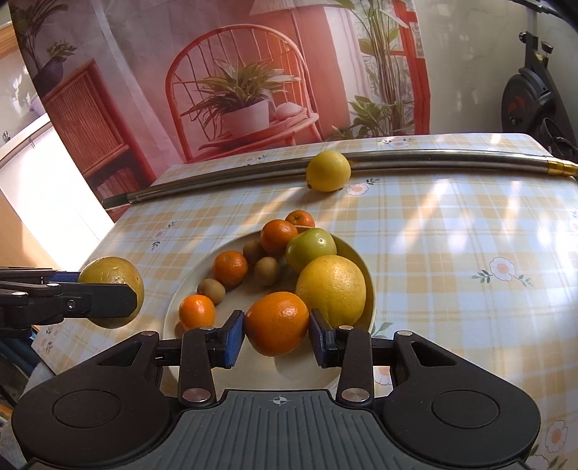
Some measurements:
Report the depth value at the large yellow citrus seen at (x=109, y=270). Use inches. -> 5.6 inches.
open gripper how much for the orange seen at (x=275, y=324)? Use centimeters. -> 3.3 centimeters.
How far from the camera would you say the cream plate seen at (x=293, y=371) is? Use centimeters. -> 19.5 centimeters.
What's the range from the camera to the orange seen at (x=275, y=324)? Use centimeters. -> 12.5 centimeters.
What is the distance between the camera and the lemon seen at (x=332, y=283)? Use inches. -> 7.3 inches.
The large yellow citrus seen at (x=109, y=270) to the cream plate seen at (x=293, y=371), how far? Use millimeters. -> 151 millimeters.
